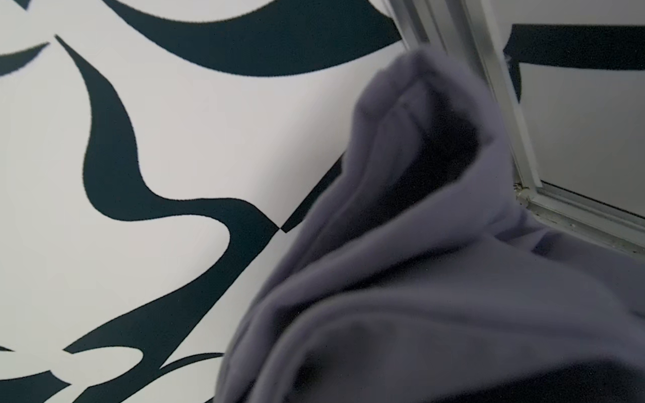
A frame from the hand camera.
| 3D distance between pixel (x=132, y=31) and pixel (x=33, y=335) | 183 millimeters |
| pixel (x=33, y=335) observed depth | 179 millimeters |
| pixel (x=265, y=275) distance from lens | 260 millimeters |
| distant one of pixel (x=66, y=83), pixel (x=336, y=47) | pixel (x=336, y=47) |
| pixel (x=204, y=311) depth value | 242 millimeters |
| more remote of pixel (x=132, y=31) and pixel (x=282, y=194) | pixel (x=282, y=194) |
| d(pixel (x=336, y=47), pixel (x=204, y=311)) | 194 millimeters |
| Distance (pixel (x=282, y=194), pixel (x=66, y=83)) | 143 millimeters |
